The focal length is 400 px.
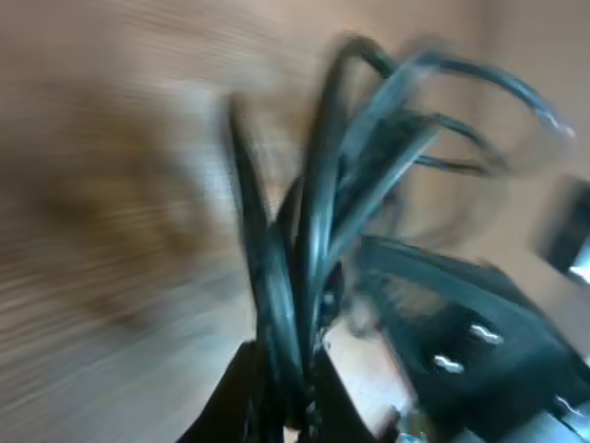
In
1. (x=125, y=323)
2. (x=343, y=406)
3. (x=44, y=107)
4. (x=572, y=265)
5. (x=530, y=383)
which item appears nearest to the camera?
(x=343, y=406)

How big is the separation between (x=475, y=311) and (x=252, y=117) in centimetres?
13.1

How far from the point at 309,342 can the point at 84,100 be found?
9.5cm

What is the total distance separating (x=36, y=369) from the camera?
0.12 metres

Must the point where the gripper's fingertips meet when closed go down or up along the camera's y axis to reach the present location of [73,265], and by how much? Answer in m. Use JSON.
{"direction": "up", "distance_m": 0.020}

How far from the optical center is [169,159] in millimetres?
146

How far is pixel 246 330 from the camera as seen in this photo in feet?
0.69

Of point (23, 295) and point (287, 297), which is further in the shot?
point (23, 295)

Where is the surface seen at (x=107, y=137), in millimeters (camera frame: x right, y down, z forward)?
(-59, -27, 124)

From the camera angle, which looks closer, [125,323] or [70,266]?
[70,266]

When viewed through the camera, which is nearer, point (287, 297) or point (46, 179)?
point (287, 297)

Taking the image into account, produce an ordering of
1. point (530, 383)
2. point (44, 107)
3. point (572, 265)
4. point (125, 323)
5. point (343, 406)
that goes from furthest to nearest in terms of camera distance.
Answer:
point (572, 265) → point (530, 383) → point (125, 323) → point (44, 107) → point (343, 406)

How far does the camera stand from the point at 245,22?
6.52 inches

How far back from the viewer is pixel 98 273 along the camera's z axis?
0.13 meters

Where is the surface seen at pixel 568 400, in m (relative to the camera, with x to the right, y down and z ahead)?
(0.111, 0.072, 0.163)

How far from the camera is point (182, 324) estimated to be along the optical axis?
0.17m

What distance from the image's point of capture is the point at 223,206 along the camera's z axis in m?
0.18

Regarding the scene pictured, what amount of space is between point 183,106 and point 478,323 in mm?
155

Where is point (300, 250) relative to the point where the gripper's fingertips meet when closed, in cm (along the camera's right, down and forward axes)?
(0.5, -2.8, -1.2)

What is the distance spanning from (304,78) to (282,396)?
170 mm

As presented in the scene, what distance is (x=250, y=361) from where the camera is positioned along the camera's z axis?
0.08m

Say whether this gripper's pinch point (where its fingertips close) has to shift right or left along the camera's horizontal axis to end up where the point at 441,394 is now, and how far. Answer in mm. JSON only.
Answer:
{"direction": "right", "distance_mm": 69}

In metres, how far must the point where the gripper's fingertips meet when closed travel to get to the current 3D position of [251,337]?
0.13

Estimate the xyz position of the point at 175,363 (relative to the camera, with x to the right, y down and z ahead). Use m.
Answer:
(-0.052, 0.061, 0.171)

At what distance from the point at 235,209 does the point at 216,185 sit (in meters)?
0.02

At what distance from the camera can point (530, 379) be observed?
16.7 centimetres
